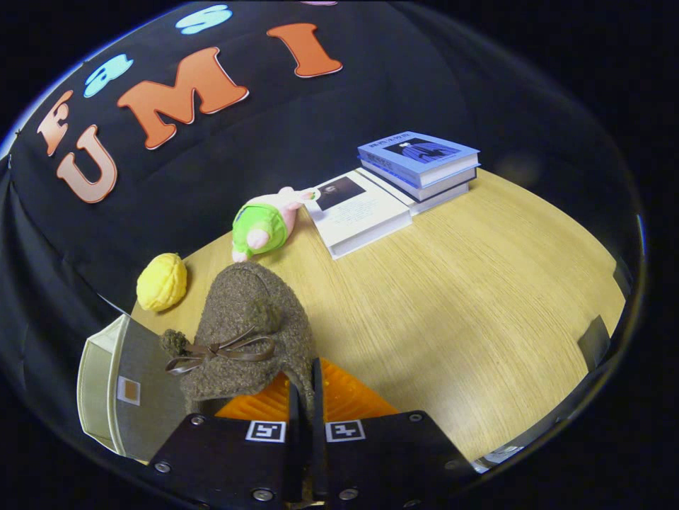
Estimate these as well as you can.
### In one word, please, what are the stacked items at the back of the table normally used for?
Reading

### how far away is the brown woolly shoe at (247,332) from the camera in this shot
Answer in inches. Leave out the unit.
4.5

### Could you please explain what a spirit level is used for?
It is used to check whether a surface is perfectly horizontal or vertical.

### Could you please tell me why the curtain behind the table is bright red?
It's actually black.

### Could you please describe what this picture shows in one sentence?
A gripper with orange fingers is at a brown fuzzy item on a wooden table, with a soft toy, a yellow ball-like object, some books and an open box nearby, and large letters on a dark curtain behind.

